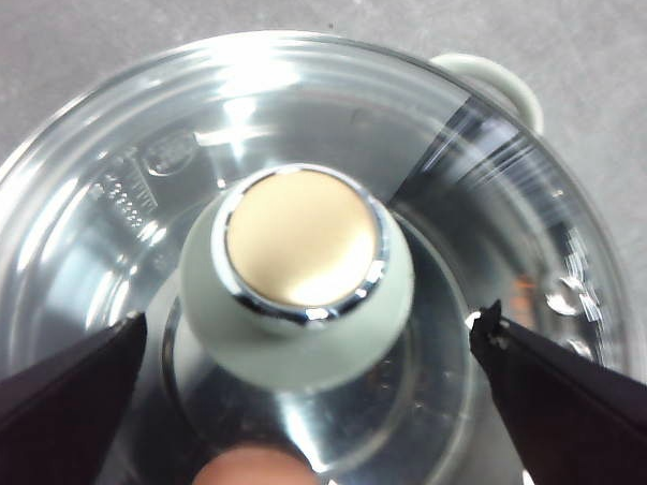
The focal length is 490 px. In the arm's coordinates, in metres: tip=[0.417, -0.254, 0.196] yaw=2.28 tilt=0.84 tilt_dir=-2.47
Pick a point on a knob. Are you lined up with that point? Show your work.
Knob: at (302, 239)
Spot straight below the gripper: (311, 326)
Gap right in the picture ≈ -0.004 m
Gap up in the picture ≈ 0.020 m
Picture right, in the arm's axes = (cos(yaw), sin(yaw)) = (cos(2.28), sin(2.28)) = (-0.651, 0.759)
Picture up, in the arm's axes = (-sin(yaw), cos(yaw)) = (-0.759, -0.651)
Move = gap right * picture right + gap up * picture up = -0.004 * (-0.651, 0.759) + 0.020 * (-0.759, -0.651) = (-0.013, -0.016) m
Target = tip + move = (0.417, -0.254) + (-0.013, -0.016) = (0.404, -0.270) m
Distance to move = sqrt((-0.013)^2 + (-0.016)^2) = 0.021 m
Lined up (within 0.02 m)? 0.021 >= 0.02, so no
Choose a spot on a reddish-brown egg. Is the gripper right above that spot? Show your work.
Reddish-brown egg: at (251, 469)
Spot straight below the gripper: (311, 326)
Gap right in the picture ≈ -0.022 m
Gap up in the picture ≈ -0.033 m
Picture right, in the arm's axes = (cos(yaw), sin(yaw)) = (cos(2.28), sin(2.28)) = (-0.651, 0.759)
Picture up, in the arm's axes = (-sin(yaw), cos(yaw)) = (-0.759, -0.651)
Move = gap right * picture right + gap up * picture up = -0.022 * (-0.651, 0.759) + (-0.033) * (-0.759, -0.651) = (0.039, 0.005) m
Target = tip + move = (0.417, -0.254) + (0.039, 0.005) = (0.456, -0.249) m
Distance to move = sqrt(0.039^2 + 0.005^2) = 0.039 m
Lined up (within 0.02 m)? 0.039 >= 0.02, so no
